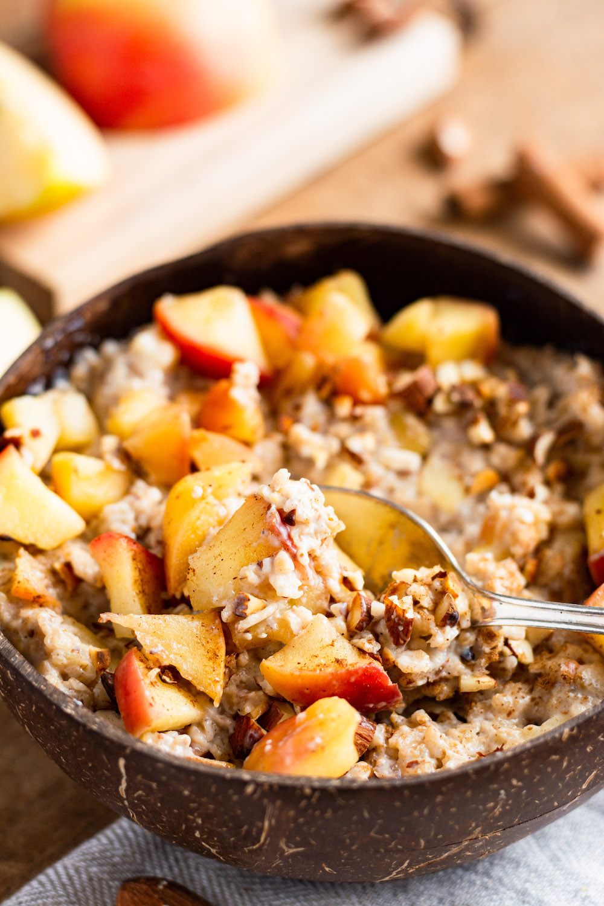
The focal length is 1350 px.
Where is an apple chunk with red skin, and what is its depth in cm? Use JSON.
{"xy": [328, 670], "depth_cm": 26.4}
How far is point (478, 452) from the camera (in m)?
0.328
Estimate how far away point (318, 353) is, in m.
0.336
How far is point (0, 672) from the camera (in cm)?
26.8
